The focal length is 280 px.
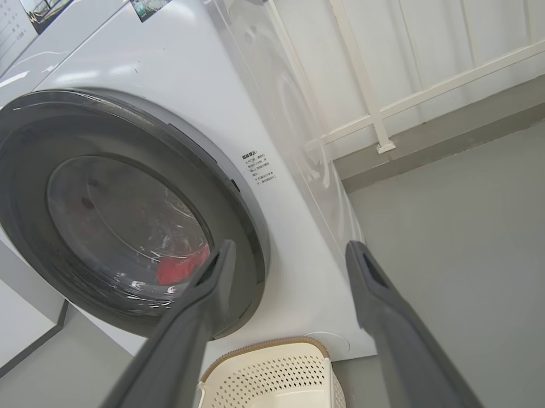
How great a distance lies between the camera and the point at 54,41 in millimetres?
335

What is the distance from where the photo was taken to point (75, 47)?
1.090 ft

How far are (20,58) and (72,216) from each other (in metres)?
0.26

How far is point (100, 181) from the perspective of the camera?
0.47 metres

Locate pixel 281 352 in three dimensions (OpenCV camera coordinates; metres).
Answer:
(0.017, 0.292, 0.543)

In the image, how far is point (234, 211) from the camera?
0.35m

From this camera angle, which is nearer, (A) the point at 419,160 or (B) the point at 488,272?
(B) the point at 488,272

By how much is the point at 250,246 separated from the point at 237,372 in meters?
0.36

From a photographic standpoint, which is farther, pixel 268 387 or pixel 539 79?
pixel 539 79

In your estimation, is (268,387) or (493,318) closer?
(493,318)

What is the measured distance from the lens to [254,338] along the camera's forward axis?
0.56 m

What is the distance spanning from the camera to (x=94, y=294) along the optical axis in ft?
1.77

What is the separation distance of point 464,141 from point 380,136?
284mm

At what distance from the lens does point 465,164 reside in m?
0.89

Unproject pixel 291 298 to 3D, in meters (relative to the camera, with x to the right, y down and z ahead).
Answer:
(0.033, 0.165, 0.485)

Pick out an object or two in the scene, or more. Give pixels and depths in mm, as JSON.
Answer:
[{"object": "pale railing", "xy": [485, 67], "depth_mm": 911}]

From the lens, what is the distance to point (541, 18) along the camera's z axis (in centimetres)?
88.7

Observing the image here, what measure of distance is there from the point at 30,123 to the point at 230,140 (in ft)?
0.85
